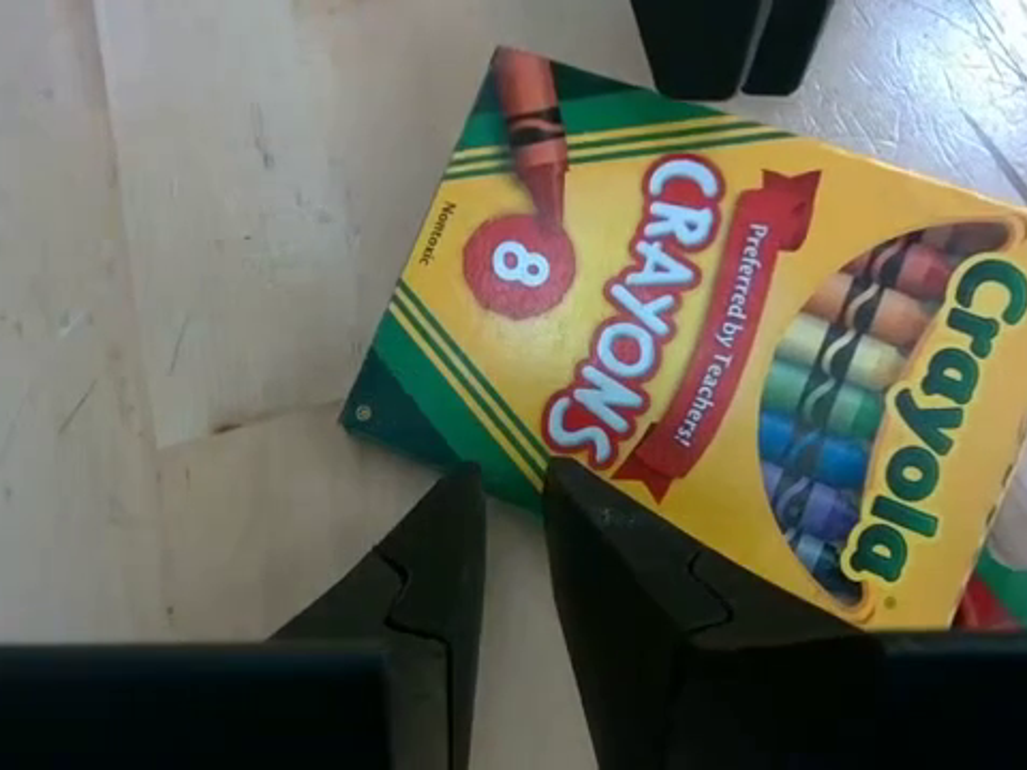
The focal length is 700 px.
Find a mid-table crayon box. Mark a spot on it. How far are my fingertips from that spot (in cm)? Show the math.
Where the fingertips would meet: pixel (528, 499), depth ≈ 10.9 cm
Mid-table crayon box: pixel (717, 311), depth ≈ 11.0 cm
Forward = object depth - fingertip depth = 11.0 - 10.9 = 0.1 cm
Right of the fingertips ≈ 3.0 cm
Down from the fingertips ≈ -2.9 cm
Distance = √(forward² + right² + down²) = √(0.1² + 3.0² + (-2.9)²) = 4.2 cm
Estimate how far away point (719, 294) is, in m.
0.110
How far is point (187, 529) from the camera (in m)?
0.111
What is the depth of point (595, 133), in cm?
12.0
